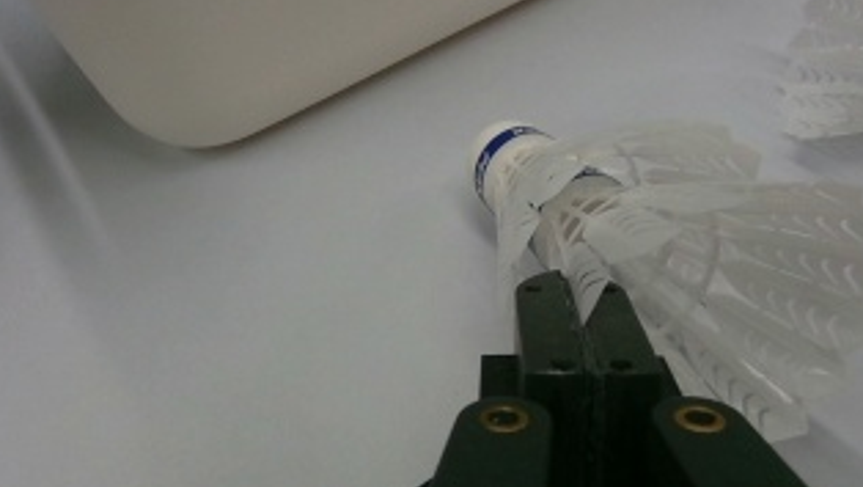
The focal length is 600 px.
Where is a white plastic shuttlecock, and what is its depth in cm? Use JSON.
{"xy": [746, 262], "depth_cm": 11.8}
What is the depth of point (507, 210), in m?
0.140
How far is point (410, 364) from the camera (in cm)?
14.9
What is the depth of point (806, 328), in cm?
11.7
